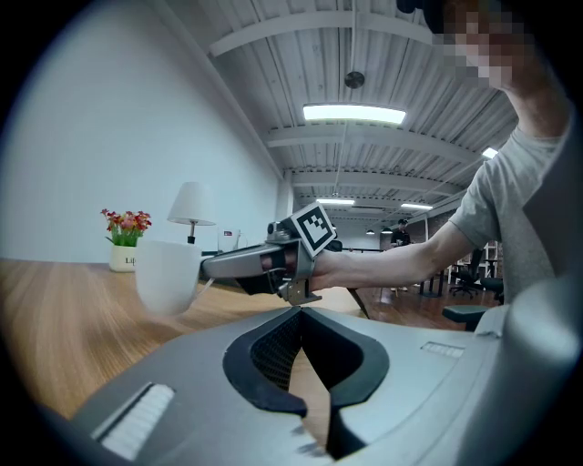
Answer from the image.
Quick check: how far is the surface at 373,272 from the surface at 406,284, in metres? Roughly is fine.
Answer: Around 0.09 m.
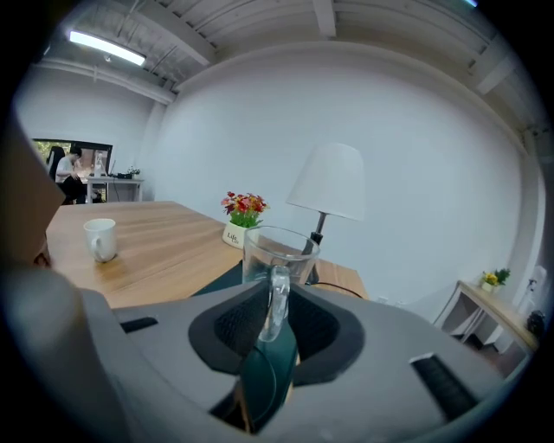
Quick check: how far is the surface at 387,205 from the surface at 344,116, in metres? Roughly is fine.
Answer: Around 0.74 m.
